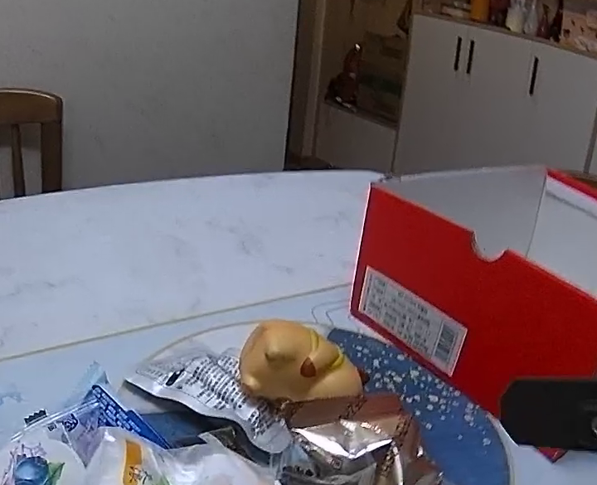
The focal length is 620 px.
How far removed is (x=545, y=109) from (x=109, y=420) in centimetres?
228.9

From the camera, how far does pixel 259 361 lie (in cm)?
33.3

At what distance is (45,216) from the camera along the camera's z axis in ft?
1.943

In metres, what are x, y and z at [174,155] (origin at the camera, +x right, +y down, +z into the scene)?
(-0.282, -0.206, 1.420)

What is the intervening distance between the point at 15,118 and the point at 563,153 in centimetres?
188.4

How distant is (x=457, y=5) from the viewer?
268.1 cm

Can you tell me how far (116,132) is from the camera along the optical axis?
1313mm

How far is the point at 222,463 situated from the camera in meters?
0.220

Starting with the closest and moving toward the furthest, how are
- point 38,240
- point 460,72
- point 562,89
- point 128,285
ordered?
point 128,285 < point 38,240 < point 562,89 < point 460,72

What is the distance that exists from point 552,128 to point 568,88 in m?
0.172

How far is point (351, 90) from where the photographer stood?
123.32 inches

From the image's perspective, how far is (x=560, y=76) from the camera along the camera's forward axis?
2.147 m

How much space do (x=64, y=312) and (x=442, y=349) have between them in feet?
0.902

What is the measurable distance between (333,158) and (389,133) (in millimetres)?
473

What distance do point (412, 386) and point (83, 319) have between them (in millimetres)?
240

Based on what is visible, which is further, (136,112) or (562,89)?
(562,89)

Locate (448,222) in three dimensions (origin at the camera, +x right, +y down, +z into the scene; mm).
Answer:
(100, -15, 404)

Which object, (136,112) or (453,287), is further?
(136,112)

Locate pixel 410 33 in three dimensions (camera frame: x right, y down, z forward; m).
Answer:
(0.535, -0.966, 2.727)

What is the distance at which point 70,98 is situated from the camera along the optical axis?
47.99 inches

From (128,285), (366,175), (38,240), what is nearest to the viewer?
(128,285)

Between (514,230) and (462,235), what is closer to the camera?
(462,235)

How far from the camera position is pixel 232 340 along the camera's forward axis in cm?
43.3
